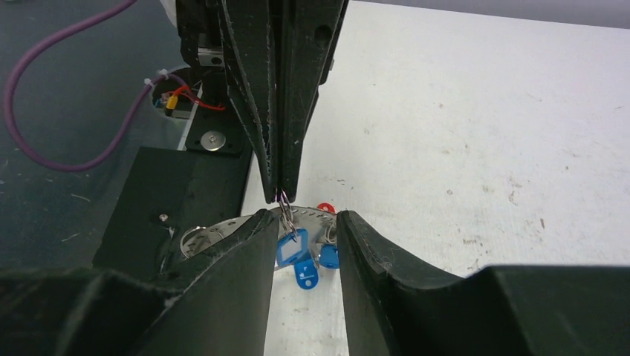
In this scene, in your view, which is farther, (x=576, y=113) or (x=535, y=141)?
(x=576, y=113)

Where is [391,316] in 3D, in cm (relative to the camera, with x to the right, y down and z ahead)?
(1.5, 2.6, 6.1)

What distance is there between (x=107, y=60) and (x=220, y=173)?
26.2 centimetres

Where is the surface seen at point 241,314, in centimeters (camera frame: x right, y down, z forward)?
(-1.8, 3.5, 8.2)

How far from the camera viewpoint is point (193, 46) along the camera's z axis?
0.319m

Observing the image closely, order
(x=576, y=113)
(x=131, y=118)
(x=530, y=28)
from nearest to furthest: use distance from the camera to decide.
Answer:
(x=131, y=118) → (x=576, y=113) → (x=530, y=28)

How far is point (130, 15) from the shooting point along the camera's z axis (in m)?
0.511

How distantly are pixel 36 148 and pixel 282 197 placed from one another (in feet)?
1.280

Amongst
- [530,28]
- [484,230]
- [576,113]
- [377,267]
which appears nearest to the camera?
[377,267]

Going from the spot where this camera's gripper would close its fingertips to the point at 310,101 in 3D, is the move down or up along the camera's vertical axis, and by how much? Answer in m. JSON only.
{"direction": "up", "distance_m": 0.053}

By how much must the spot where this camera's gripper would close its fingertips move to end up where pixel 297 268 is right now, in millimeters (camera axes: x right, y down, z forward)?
(-12, 73, 171)

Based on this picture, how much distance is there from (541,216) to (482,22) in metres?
0.364

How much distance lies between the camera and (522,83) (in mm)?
484

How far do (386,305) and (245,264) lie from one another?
0.042 metres

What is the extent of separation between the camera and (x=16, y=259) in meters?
0.320

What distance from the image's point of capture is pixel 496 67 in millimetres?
498

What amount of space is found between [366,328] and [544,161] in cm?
44.2

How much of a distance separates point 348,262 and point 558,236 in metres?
0.362

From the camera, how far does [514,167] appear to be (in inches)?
16.04

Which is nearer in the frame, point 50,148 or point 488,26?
point 50,148

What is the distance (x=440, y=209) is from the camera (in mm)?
373

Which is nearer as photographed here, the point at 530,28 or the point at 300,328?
the point at 300,328

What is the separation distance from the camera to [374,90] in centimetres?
46.0

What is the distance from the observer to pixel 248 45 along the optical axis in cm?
13.3

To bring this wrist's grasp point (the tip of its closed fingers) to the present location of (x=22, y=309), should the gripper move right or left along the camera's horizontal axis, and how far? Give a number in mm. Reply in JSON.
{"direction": "left", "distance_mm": 26}

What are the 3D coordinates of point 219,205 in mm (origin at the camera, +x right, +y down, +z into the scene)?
(-104, 32, 361)

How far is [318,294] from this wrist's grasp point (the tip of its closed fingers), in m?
0.197
